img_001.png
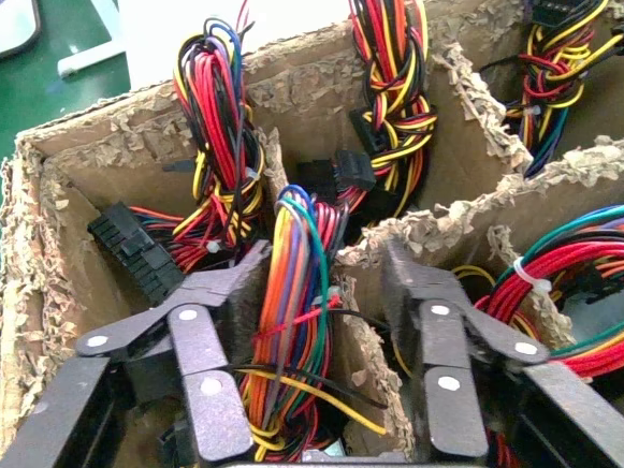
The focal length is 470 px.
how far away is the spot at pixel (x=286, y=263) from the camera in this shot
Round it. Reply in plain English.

Roughly 14 cm.

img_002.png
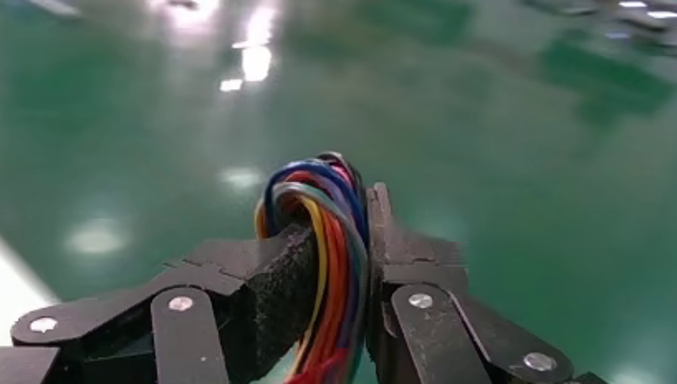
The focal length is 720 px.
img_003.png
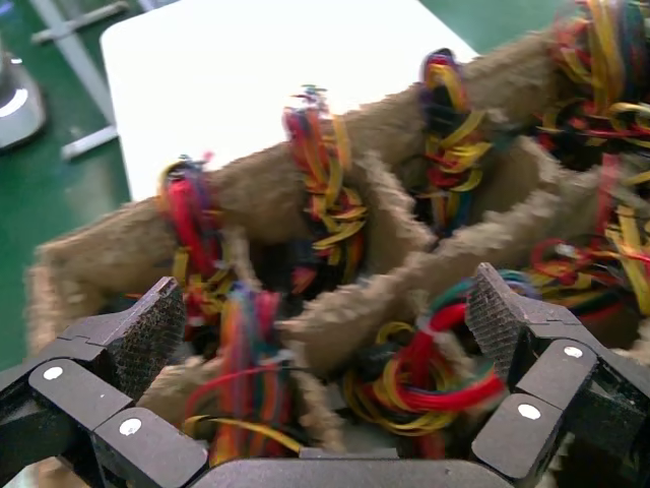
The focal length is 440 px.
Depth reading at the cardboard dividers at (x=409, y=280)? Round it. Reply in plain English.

24 cm, roughly.

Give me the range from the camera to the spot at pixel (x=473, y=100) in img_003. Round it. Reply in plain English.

It's 29 cm away.

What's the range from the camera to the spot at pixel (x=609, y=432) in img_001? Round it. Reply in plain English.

Close to 8 cm.

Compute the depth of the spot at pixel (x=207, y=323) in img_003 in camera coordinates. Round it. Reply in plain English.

Approximately 24 cm.

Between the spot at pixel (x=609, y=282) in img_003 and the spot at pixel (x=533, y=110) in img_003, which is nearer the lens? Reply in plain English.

The spot at pixel (x=609, y=282) in img_003 is closer to the camera.

